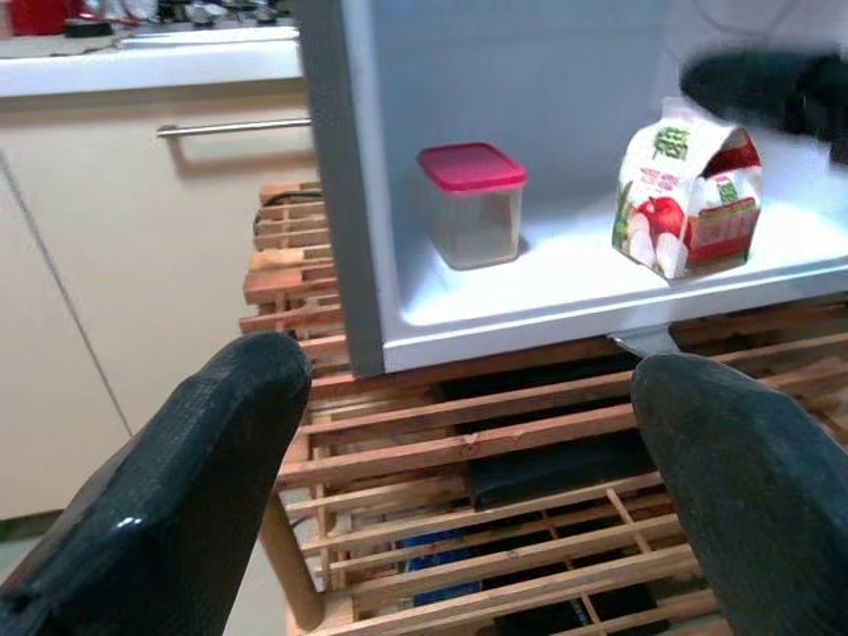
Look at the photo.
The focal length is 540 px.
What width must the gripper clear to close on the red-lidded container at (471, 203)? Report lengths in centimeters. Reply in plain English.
The breadth of the red-lidded container at (471, 203) is about 7.2 centimeters.
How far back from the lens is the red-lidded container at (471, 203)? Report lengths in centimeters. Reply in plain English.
The z-distance from the camera to the red-lidded container at (471, 203) is 35.8 centimeters.
